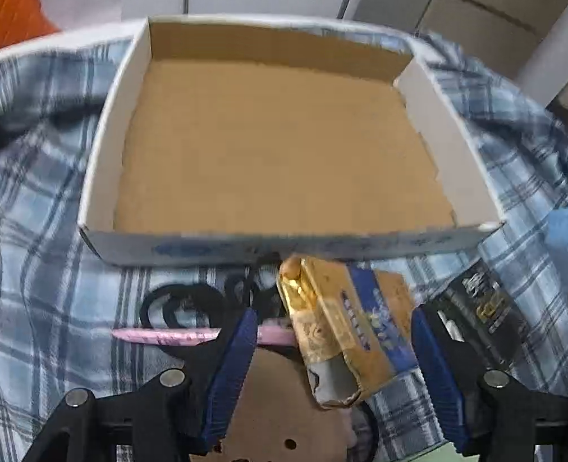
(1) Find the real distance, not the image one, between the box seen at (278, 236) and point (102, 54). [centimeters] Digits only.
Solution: 23.3
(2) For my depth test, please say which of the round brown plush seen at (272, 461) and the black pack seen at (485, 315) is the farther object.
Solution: black pack
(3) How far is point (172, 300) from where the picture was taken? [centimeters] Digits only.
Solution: 15.7
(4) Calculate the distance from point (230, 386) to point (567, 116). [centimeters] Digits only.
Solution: 228.4
